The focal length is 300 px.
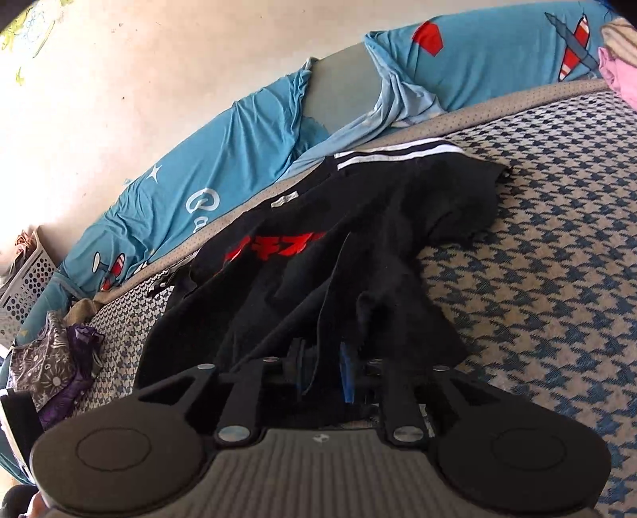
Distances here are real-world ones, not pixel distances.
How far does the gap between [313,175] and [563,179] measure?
33.4 centimetres

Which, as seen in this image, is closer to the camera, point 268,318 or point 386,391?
point 386,391

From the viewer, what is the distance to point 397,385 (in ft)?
0.26

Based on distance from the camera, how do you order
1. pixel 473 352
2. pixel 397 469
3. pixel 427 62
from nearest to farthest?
pixel 397 469
pixel 473 352
pixel 427 62

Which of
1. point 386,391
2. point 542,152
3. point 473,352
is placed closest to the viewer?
point 386,391

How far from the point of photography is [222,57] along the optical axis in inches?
16.41

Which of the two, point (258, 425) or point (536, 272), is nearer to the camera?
point (258, 425)

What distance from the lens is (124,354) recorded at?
415mm

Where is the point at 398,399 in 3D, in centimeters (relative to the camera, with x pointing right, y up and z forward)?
(2.1, -3.2, 7.2)

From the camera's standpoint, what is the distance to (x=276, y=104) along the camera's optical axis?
0.41 metres

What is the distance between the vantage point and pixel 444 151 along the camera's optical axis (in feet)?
0.97

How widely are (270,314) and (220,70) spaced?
470mm

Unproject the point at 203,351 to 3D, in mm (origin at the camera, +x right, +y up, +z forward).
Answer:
(-122, -78, 288)

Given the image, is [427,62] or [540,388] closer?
[540,388]

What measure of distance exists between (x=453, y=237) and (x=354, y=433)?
0.717ft

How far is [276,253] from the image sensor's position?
0.35 m

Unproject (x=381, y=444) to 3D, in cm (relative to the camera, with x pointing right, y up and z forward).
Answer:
(1.3, -3.5, 5.5)

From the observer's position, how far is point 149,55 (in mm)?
392

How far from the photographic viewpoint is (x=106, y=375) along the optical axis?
1.370 ft

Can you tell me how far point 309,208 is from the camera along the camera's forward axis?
368 mm

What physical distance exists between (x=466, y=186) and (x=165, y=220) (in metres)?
0.54

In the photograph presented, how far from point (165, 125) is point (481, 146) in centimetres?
57.9

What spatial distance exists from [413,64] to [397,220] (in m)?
0.29
